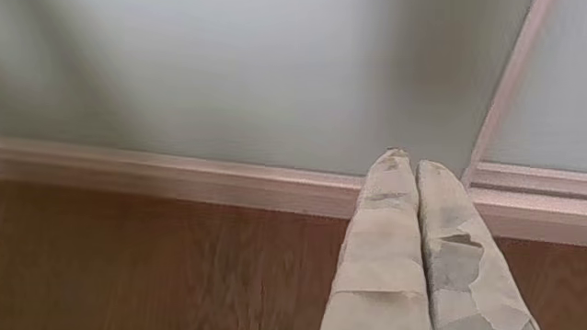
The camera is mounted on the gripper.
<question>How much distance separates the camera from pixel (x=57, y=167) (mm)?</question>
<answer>It's about 772 mm away.</answer>
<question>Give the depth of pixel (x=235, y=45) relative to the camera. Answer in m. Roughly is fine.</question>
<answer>I'd estimate 0.52 m.</answer>
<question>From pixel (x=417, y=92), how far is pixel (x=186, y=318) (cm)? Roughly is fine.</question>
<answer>Roughly 39 cm in a straight line.</answer>
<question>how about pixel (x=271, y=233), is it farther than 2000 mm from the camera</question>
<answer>nope</answer>
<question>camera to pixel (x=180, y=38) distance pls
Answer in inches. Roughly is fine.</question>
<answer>21 in or so.</answer>
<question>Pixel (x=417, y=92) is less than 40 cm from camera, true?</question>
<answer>nope</answer>
